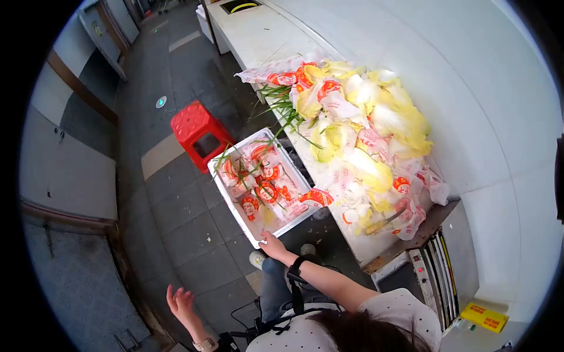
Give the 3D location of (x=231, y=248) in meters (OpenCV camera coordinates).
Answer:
(-0.512, 0.543, 1.304)

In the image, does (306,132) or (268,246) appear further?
(306,132)

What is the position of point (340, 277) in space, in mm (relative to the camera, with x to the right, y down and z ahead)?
(104, 225, 366)

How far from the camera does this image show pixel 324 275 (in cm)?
39.2

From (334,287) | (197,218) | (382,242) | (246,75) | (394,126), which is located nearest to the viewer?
(334,287)

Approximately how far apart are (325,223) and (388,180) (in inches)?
35.50

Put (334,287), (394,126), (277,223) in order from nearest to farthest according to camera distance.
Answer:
(334,287) < (394,126) < (277,223)

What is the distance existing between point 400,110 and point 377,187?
10.63 inches

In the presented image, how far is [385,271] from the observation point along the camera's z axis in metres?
0.46

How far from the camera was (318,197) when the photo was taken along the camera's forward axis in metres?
0.61

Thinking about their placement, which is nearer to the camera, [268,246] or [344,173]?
[268,246]

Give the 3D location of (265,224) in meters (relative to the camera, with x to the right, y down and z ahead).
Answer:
(-0.207, 0.307, 1.212)

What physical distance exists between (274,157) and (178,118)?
2.495 ft

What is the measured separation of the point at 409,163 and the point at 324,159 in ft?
1.03

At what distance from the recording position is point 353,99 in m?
0.52

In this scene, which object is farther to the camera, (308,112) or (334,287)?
(308,112)

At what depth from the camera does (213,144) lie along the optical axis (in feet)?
4.42

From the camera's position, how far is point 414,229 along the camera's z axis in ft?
1.76

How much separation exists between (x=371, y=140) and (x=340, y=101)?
0.624 feet

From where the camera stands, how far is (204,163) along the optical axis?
1.26m

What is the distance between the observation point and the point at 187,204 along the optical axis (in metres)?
1.34

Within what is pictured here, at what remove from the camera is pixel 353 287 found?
13.11 inches

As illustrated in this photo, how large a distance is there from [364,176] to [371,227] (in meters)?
0.18
